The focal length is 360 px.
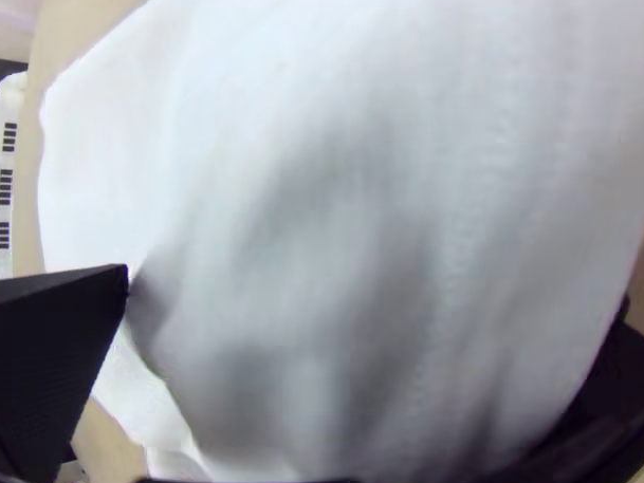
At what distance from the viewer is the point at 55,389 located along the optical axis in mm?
58

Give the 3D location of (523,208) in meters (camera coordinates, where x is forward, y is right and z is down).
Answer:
(0.088, 0.055, -0.006)

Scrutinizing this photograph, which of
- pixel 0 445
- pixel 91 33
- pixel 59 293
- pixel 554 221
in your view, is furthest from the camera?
pixel 91 33

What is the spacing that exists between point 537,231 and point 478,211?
0.061ft

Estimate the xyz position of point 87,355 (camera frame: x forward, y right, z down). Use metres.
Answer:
(0.072, -0.054, 0.030)

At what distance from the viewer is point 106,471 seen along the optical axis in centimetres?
30.0

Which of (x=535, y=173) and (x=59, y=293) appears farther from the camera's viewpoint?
(x=535, y=173)

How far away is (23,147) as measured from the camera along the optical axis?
1.164ft

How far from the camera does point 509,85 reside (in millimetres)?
84

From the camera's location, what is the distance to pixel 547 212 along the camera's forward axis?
0.279ft

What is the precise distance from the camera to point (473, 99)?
9.0 centimetres

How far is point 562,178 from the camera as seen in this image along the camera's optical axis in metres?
0.08

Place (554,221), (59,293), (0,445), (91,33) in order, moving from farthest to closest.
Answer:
(91,33), (554,221), (59,293), (0,445)

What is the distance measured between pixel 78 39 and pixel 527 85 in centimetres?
34.2

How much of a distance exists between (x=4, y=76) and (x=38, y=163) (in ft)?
3.82

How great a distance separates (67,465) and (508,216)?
56.6 cm

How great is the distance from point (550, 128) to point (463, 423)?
0.09 meters

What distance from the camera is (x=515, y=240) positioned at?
90 millimetres

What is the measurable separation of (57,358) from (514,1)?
0.481ft

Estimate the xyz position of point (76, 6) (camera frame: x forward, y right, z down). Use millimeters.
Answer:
(239, -234, -227)

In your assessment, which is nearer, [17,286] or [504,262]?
[17,286]

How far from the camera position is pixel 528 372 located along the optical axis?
0.299ft

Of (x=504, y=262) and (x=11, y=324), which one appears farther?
(x=504, y=262)
